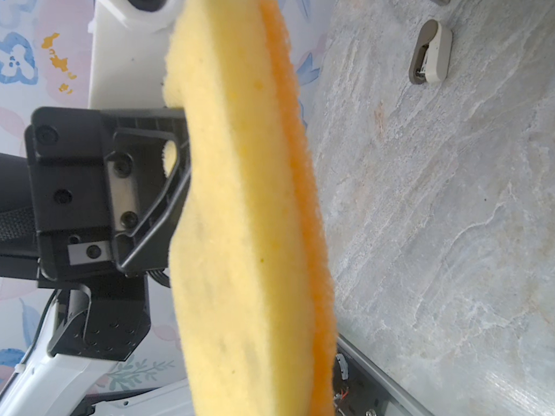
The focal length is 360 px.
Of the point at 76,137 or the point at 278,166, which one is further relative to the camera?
the point at 76,137

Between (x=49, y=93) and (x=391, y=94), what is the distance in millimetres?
492

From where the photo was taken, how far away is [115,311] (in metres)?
0.263

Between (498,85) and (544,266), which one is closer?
(544,266)

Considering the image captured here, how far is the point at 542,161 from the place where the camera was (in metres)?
0.324

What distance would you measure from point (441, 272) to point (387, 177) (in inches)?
5.98

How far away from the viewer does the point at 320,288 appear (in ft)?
0.261

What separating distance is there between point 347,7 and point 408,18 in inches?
6.71

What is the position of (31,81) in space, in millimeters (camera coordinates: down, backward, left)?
(-164, -553, 342)

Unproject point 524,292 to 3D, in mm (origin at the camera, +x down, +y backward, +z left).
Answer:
(75, -318, -233)

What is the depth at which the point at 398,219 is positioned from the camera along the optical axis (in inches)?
18.40

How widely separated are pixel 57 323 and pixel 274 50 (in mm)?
298

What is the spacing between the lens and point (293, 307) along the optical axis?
77mm

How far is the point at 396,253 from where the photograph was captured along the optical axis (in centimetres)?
46.0

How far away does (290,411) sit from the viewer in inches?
2.96

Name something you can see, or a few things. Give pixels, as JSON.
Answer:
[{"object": "sponge", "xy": [245, 252]}]

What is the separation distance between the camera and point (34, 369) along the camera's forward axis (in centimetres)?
30.2

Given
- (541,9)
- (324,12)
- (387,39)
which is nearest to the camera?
(541,9)
